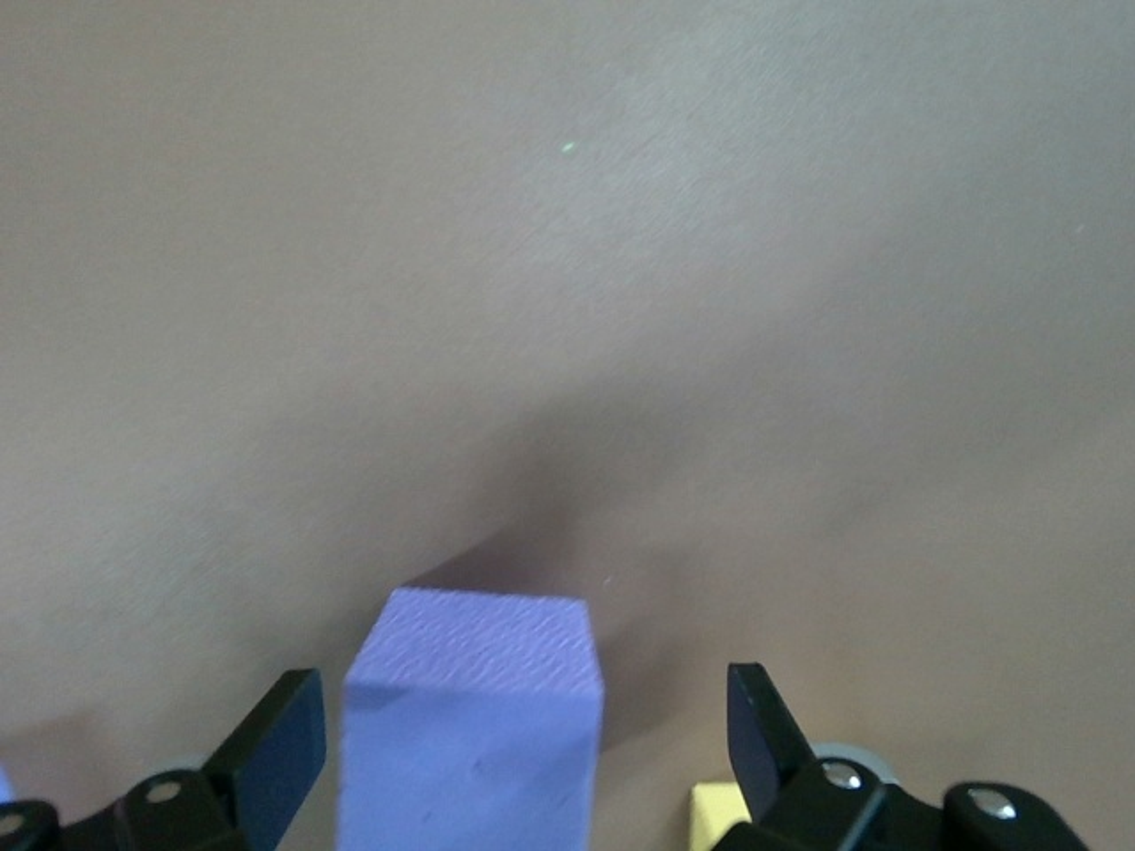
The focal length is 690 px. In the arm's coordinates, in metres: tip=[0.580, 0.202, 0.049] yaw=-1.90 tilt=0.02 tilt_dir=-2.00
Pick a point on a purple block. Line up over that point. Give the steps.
Purple block: at (474, 690)
Spot straight below the gripper: (527, 662)
Gap right in the picture ≈ -0.013 m
Gap up in the picture ≈ -0.002 m
Picture right, in the arm's axes = (cos(yaw), sin(yaw)) = (cos(-1.90), sin(-1.90)) = (-0.323, -0.946)
Picture up, in the arm's axes = (-sin(yaw), cos(yaw)) = (0.946, -0.323)
Move = gap right × picture right + gap up × picture up = -0.013 × (-0.323, -0.946) + (-0.002) × (0.946, -0.323) = (0.002, 0.013) m
Target = tip + move = (0.580, 0.202) + (0.002, 0.013) = (0.582, 0.215) m
Distance to move = √(0.002² + 0.013²) = 0.013 m
Already lined up (within 0.02 m)? 0.013 < 0.02, so yes
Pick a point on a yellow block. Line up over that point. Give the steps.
Yellow block: at (719, 807)
Spot straight below the gripper: (527, 662)
Gap right in the picture ≈ 0.060 m
Gap up in the picture ≈ -0.069 m
Picture right, in the arm's axes = (cos(yaw), sin(yaw)) = (cos(-1.90), sin(-1.90)) = (-0.323, -0.946)
Picture up, in the arm's axes = (-sin(yaw), cos(yaw)) = (0.946, -0.323)
Move = gap right × picture right + gap up × picture up = 0.060 × (-0.323, -0.946) + (-0.069) × (0.946, -0.323) = (-0.085, -0.034) m
Target = tip + move = (0.580, 0.202) + (-0.085, -0.034) = (0.495, 0.168) m
Distance to move = √((-0.085)² + (-0.034)²) = 0.092 m
Already lined up (within 0.02 m)? 0.092 ≥ 0.02, so no
